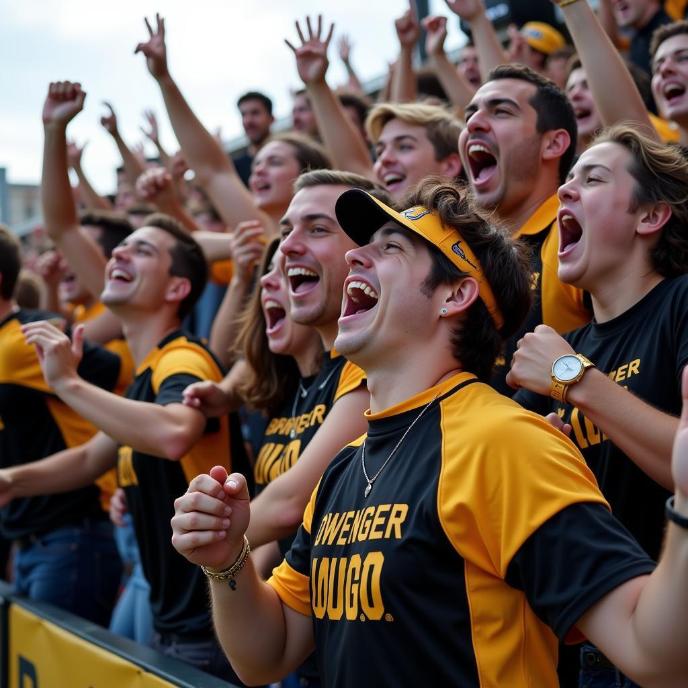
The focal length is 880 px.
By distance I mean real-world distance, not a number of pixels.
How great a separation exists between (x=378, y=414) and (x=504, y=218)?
152cm

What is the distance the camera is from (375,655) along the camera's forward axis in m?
1.75

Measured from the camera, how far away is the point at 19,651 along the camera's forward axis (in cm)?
385

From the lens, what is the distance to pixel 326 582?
1936 mm

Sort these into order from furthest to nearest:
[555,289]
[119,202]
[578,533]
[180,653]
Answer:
[119,202]
[180,653]
[555,289]
[578,533]

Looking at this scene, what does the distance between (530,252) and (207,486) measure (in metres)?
1.15

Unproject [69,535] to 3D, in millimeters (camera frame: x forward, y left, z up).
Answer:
(4426, 1382, -966)

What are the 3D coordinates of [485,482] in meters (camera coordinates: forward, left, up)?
(1.67, -0.27, -0.26)

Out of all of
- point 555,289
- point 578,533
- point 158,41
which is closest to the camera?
point 578,533

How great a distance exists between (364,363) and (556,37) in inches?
192

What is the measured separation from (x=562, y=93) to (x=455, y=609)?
2.42m

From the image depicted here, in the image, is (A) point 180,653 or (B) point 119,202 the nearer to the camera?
(A) point 180,653

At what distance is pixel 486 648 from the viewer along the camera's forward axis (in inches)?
64.5

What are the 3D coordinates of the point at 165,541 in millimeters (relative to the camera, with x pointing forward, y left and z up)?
(3533, 717, -793)

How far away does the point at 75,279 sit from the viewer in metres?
6.07

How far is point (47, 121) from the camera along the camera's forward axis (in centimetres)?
461

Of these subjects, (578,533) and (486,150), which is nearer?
(578,533)

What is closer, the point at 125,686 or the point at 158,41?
the point at 125,686

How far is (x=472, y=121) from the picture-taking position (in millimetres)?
3357

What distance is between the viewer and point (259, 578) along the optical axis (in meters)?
2.05

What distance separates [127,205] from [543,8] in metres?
3.93

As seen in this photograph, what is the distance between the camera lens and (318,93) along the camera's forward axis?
4262mm

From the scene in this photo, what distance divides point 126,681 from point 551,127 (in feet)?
8.34
